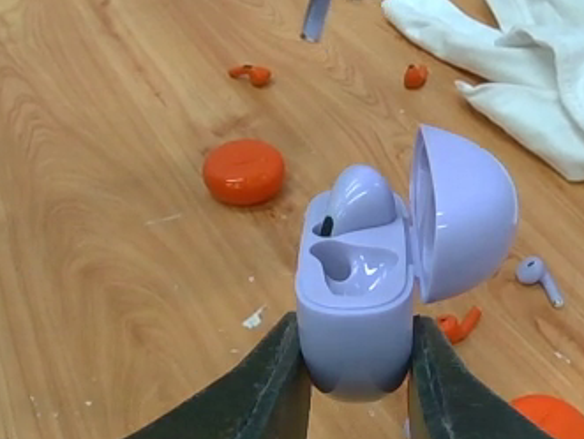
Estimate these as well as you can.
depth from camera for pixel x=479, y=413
8.9 centimeters
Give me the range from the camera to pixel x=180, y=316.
36.3 centimeters
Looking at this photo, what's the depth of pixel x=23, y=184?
44.3 centimeters
